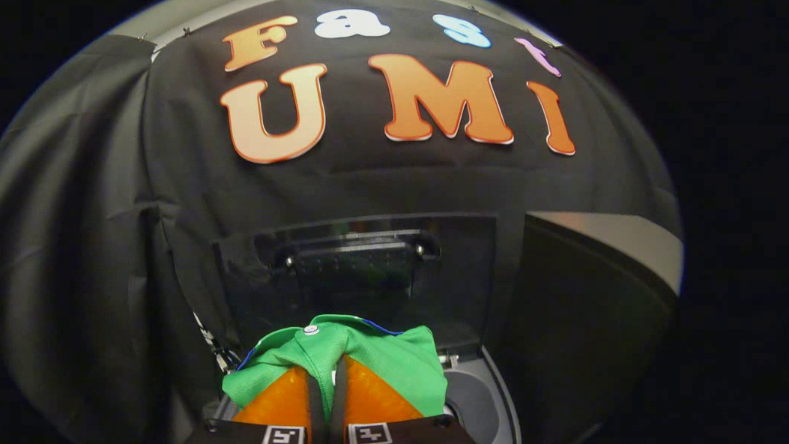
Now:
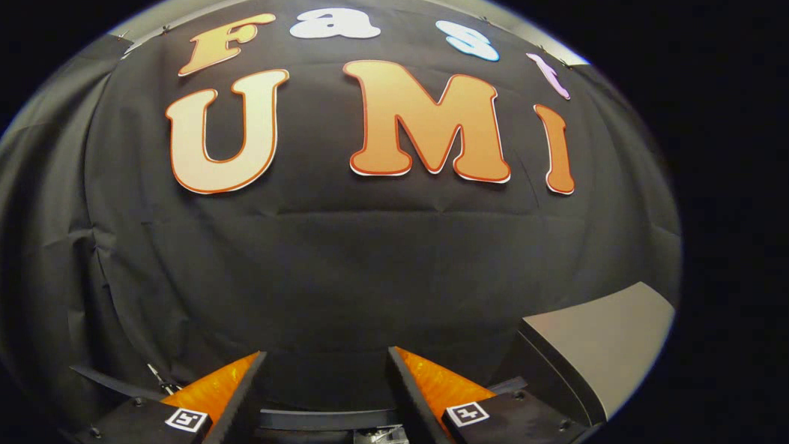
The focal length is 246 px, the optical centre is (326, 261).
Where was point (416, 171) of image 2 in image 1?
[436, 136]
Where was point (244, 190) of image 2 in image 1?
[302, 156]
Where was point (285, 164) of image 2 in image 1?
[334, 135]
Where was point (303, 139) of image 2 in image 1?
[345, 115]
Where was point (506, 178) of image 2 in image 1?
[510, 139]
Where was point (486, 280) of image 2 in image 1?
[506, 224]
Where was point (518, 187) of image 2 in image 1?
[523, 147]
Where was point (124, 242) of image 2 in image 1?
[186, 211]
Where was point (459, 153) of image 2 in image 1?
[468, 121]
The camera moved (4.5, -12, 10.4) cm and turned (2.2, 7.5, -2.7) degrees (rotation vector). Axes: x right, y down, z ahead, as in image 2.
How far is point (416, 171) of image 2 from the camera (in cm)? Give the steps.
In image 1: (436, 136)
Lens distortion: too large to triangulate
Estimated depth ≈ 42.2 cm
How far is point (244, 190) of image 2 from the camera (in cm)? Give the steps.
In image 1: (302, 156)
Lens distortion: too large to triangulate
Estimated depth ≈ 46.6 cm
